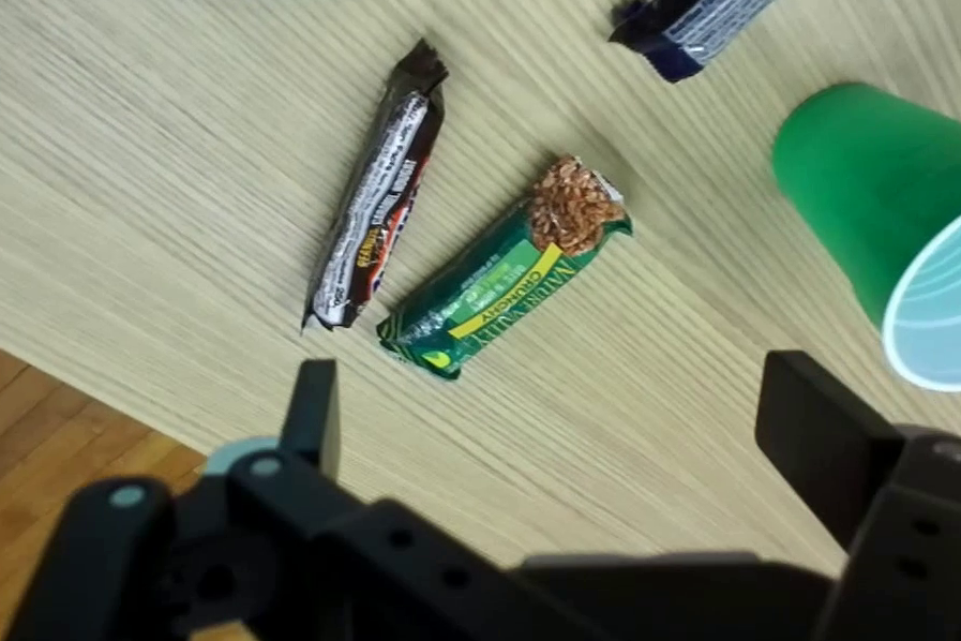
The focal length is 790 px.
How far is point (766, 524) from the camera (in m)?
0.52
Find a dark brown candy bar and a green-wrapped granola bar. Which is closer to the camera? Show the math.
Dark brown candy bar: at (377, 206), depth ≈ 32.4 cm
Green-wrapped granola bar: at (496, 289), depth ≈ 35.7 cm
Compare the depths: 32.4 < 35.7
Closer: dark brown candy bar
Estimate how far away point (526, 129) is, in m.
0.34
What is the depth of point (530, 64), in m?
0.32
